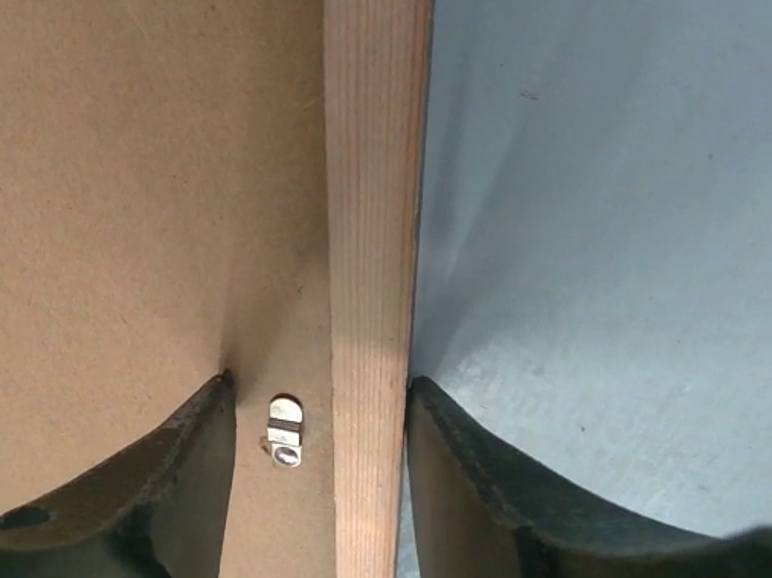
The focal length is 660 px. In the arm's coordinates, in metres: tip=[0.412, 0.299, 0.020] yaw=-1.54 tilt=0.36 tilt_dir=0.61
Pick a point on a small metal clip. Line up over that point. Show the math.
Small metal clip: pixel (283, 443)
Going straight down, the gripper lands at: (323, 378)
Offset right in the image ~ -0.011 m
Offset up in the image ~ -0.022 m
Image right, in the arm's axes = (cos(yaw), sin(yaw)) = (cos(-1.54), sin(-1.54)) = (0.031, -1.000)
Image up, in the arm's axes = (-sin(yaw), cos(yaw)) = (1.000, 0.031)
Move = offset right * image right + offset up * image up = -0.011 * (0.031, -1.000) + (-0.022) * (1.000, 0.031) = (-0.022, 0.010) m
New position = tip + move = (0.412, 0.299) + (-0.022, 0.010) = (0.390, 0.309) m
Length of the move = sqrt((-0.022)**2 + 0.010**2) = 0.024 m
Already lined up (within 0.02 m)? 0.024 >= 0.02, so no
